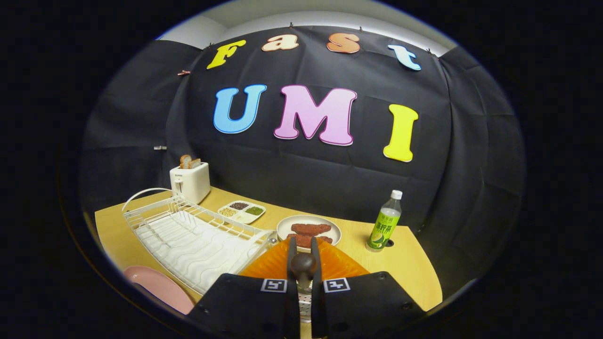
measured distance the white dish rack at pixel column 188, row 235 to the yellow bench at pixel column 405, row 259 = 64.1 cm
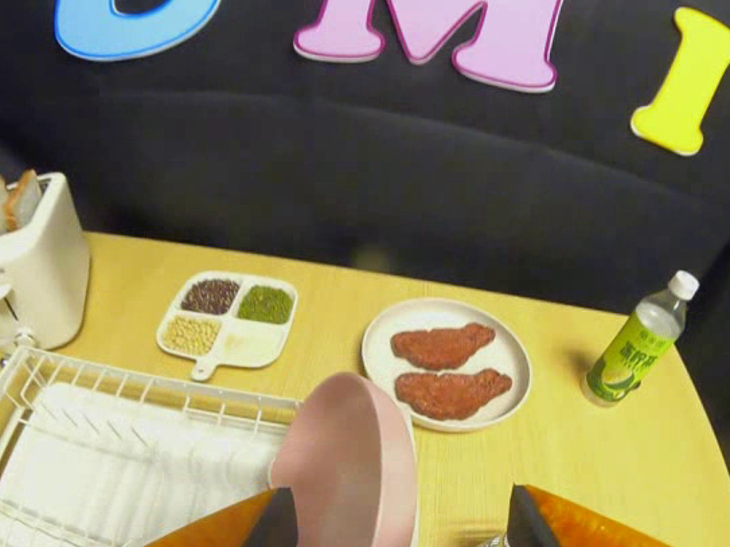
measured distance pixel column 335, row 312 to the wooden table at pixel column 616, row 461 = 41.7 cm
